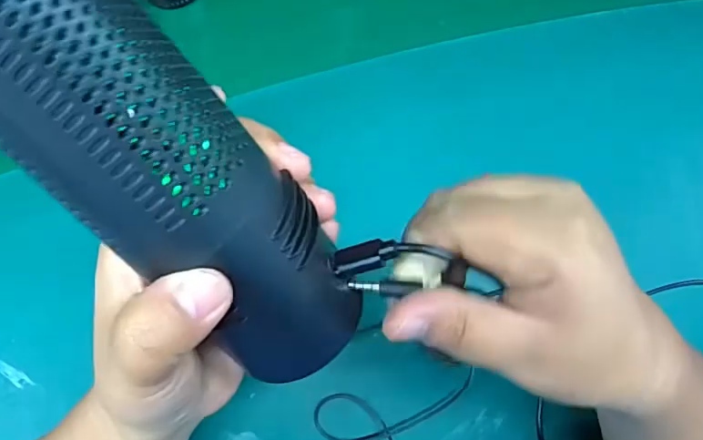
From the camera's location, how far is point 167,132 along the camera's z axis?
129mm

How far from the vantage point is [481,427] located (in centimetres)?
37.0

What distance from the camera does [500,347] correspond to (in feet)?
0.596

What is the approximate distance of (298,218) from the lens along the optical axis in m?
0.171

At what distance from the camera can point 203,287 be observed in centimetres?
14.5

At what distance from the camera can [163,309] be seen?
14.1cm

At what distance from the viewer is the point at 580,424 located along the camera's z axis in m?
0.368

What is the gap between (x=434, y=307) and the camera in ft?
0.581
